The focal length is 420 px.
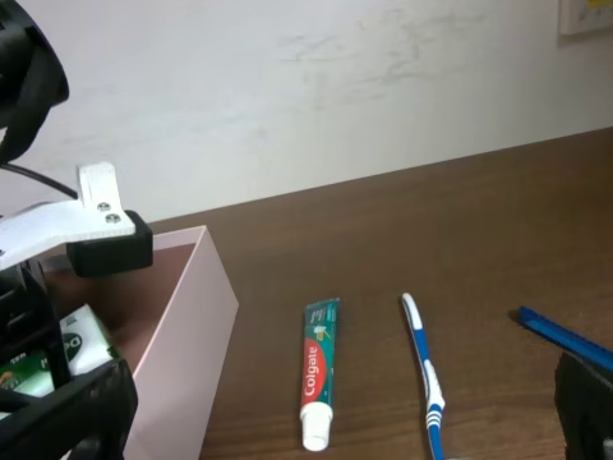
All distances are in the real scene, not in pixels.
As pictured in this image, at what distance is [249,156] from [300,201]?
0.330 feet

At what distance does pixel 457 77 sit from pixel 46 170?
23.88 inches

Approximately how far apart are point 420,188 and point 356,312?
24.9 cm

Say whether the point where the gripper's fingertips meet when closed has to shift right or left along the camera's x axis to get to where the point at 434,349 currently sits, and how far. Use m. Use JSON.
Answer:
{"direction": "right", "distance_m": 0.091}

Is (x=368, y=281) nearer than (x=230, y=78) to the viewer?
Yes

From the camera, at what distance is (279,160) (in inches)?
24.26

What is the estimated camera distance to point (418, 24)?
1.701ft

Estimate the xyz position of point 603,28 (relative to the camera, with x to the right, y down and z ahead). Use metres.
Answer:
(0.386, -0.262, 0.508)

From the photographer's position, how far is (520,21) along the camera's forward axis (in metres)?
0.511

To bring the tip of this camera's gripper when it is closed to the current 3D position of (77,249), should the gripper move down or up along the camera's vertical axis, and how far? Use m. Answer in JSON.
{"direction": "up", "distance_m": 0.024}

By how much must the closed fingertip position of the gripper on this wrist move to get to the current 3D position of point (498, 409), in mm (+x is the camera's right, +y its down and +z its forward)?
(115, 79, 158)

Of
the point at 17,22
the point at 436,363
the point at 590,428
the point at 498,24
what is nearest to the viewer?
the point at 590,428

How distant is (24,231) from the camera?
0.229 meters

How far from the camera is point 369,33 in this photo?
52.7 centimetres

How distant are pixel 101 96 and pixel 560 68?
625 mm

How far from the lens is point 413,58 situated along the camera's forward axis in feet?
1.767

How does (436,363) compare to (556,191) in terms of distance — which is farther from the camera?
(556,191)

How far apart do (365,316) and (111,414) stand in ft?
0.939

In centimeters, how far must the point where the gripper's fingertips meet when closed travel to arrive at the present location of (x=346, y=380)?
22.4

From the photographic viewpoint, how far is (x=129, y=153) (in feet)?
2.024

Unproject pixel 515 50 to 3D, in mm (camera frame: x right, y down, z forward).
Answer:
(278, -238, 529)

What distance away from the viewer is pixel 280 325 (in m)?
0.376

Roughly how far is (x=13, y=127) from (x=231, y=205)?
43.6 centimetres

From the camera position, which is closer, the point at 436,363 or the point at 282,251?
the point at 436,363

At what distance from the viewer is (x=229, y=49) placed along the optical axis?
21.37 inches

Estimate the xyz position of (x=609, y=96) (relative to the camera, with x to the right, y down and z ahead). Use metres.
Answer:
(0.430, -0.189, 0.554)

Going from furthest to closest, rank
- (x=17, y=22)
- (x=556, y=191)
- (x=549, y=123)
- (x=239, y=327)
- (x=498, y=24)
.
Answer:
(x=549, y=123) > (x=498, y=24) > (x=556, y=191) > (x=239, y=327) > (x=17, y=22)
